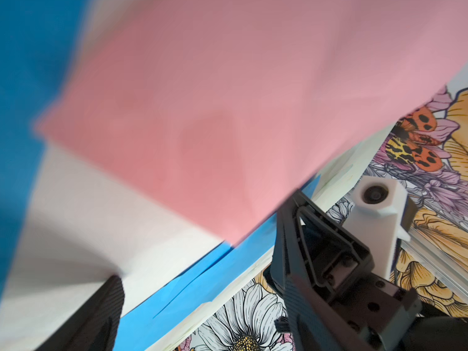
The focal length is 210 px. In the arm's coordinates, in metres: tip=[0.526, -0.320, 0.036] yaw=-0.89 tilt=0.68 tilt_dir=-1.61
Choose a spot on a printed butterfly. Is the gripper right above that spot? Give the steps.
Printed butterfly: at (409, 144)
Where the gripper would land: (179, 234)
Error right in the picture ~ 0.367 m
Error up in the picture ~ -0.117 m (as if seen from straight overhead; perspective puts the point's pixel above the landing spot)
Picture right, in the arm's axes = (cos(yaw), sin(yaw)) = (cos(-0.89), sin(-0.89)) = (0.629, -0.777)
Picture up, in the arm's axes = (-sin(yaw), cos(yaw)) = (0.777, 0.629)
Move = error right * picture right + error up * picture up = 0.367 * (0.629, -0.777) + (-0.117) * (0.777, 0.629) = (0.140, -0.359) m
New position = tip + move = (0.526, -0.320) + (0.140, -0.359) = (0.666, -0.679) m
Length of the move = sqrt(0.140**2 + (-0.359)**2) = 0.385 m
Lined up (within 0.02 m)? 0.385 >= 0.02, so no
